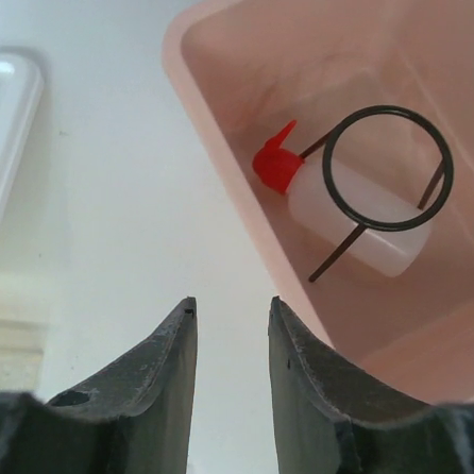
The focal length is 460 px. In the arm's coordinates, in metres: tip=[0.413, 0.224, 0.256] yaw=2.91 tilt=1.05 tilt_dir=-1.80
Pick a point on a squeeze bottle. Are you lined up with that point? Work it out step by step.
Squeeze bottle: pixel (390, 251)
Going straight down, the gripper lands at: (237, 319)
Offset right in the image ≈ 0.118 m
Offset up in the image ≈ 0.050 m
Image right, in the arm's axes = (cos(yaw), sin(yaw)) = (cos(2.91), sin(2.91)) = (-0.973, 0.230)
Image up, in the arm's axes = (-sin(yaw), cos(yaw)) = (-0.230, -0.973)
Move = offset right × image right + offset up × image up = 0.118 × (-0.973, 0.230) + 0.050 × (-0.230, -0.973) = (-0.126, -0.022) m
Goal = tip + move = (0.413, 0.224) + (-0.126, -0.022) = (0.287, 0.202) m
Distance to move = √((-0.126)² + (-0.022)²) = 0.128 m
Lined up (within 0.02 m)? 0.128 ≥ 0.02, so no
